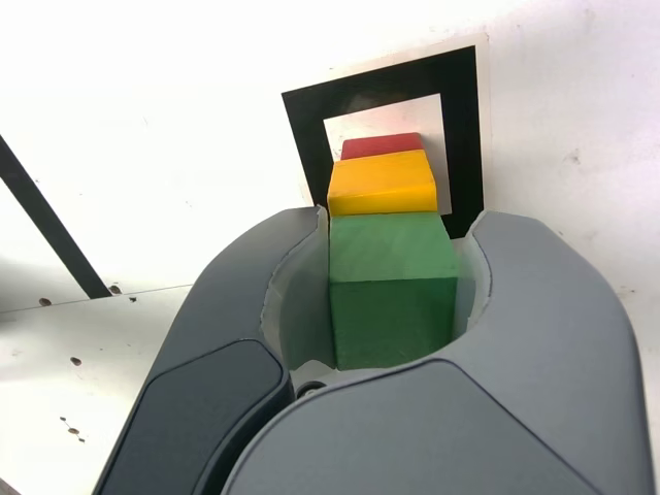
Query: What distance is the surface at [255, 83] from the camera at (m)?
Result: The camera is 0.208 m from the surface at [255, 83].
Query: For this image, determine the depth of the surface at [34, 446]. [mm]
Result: About 436 mm.
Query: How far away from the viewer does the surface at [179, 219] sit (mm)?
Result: Maybe 258 mm.
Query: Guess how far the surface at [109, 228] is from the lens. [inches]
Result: 10.5 in.
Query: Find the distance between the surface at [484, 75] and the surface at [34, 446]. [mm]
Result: About 553 mm apart.
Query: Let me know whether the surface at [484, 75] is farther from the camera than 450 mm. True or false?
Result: False
